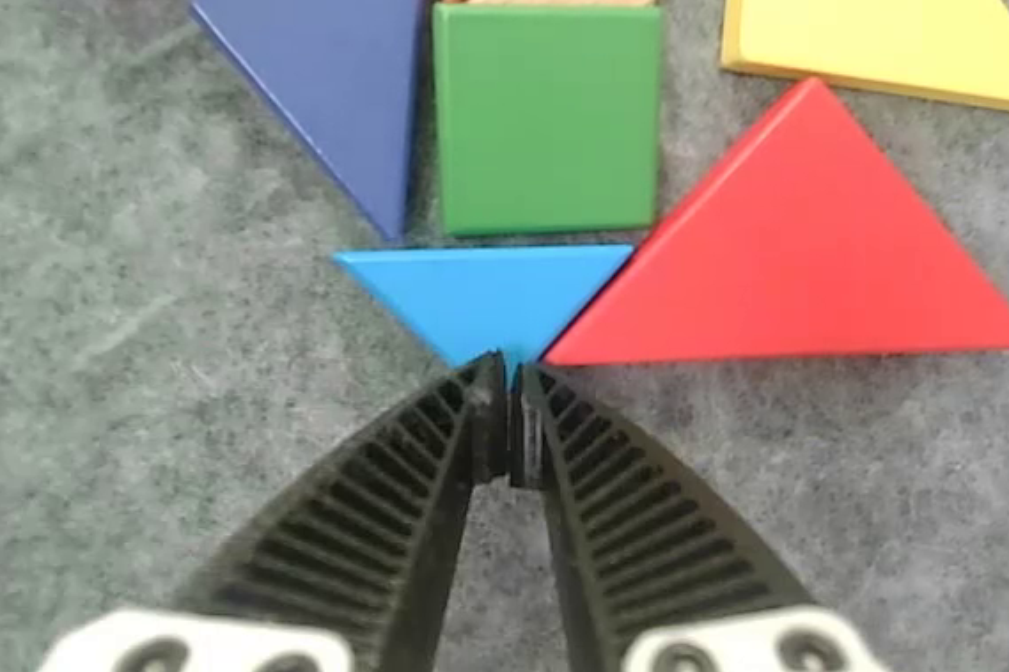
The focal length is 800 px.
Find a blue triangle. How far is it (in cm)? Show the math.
Location: (318, 16)
Opposite edges: (198, 17), (418, 38)
Size in pixels = √((418 - 198)² + (38 - 17)²) = 221 px
Physical size ≈ 3.3 cm
Depth = focal length × physical size / size in pixels = 800 × 3.3 / 221 = 11.9 cm
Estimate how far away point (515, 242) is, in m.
0.136
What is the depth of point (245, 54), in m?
0.122
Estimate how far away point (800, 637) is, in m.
0.074
